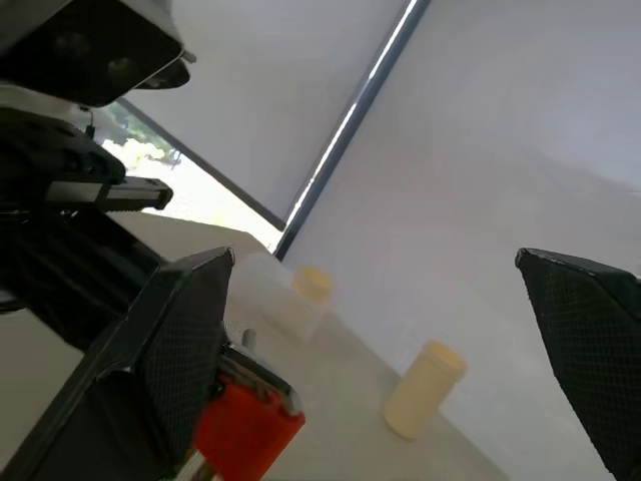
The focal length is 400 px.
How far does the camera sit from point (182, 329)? About 7 cm.
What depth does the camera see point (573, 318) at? About 8 cm.
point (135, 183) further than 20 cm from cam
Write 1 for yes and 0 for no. 0
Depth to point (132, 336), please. About 6 cm.
